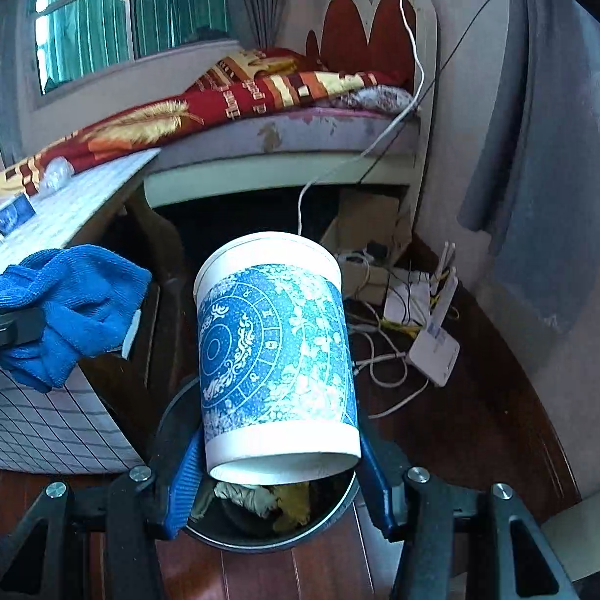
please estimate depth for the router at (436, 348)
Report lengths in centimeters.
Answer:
That's 61.9 centimeters.
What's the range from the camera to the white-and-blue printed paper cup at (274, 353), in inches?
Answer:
Approximately 3.6 inches.
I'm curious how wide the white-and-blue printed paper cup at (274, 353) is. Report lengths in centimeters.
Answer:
About 5.3 centimeters, judging by the image.
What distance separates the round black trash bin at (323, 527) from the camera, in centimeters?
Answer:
23.6 centimeters from the camera.
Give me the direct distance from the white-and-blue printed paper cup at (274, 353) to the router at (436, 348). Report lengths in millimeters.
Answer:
About 641 millimeters.
